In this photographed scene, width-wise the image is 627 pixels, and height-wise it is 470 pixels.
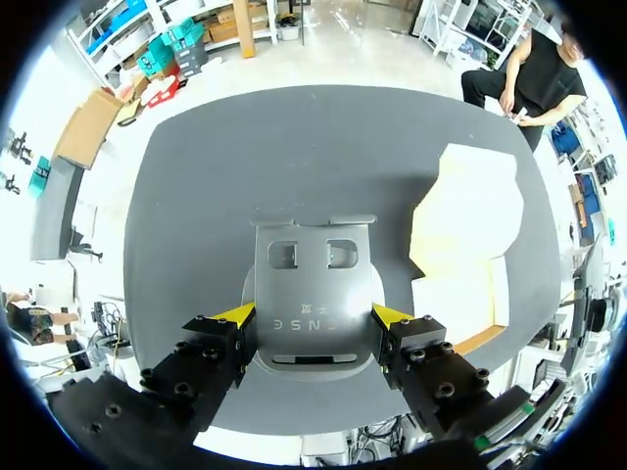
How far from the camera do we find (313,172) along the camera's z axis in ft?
1.075

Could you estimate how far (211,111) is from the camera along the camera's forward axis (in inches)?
14.46

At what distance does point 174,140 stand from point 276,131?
0.241m

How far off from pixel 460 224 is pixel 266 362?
0.855 ft

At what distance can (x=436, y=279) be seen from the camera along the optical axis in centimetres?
28.3

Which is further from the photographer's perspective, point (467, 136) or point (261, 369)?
point (467, 136)

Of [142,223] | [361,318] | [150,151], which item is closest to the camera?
[361,318]

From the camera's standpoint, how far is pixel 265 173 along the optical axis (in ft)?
1.074

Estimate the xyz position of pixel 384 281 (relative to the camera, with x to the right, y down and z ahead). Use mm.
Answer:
(102, 77, 288)

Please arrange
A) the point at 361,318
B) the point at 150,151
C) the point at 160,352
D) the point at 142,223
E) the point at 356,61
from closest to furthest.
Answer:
1. the point at 361,318
2. the point at 160,352
3. the point at 142,223
4. the point at 150,151
5. the point at 356,61

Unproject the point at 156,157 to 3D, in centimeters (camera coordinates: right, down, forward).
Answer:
(-35.6, -16.3, 34.2)

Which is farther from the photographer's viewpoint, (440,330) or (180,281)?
(180,281)

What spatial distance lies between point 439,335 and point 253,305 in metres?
0.086

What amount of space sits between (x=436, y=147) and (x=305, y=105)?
28.0 centimetres

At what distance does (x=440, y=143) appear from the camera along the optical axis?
347 millimetres

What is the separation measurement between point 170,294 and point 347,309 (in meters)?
0.329

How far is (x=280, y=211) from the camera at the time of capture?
1.023 feet

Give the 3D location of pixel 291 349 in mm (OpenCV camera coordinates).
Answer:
(-12, 59, 90)

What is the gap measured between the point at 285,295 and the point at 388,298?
23.8cm

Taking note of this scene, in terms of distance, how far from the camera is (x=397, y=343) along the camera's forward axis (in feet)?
0.214

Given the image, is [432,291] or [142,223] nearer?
[432,291]

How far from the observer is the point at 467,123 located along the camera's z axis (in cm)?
36.9

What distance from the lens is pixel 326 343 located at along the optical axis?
0.091 metres
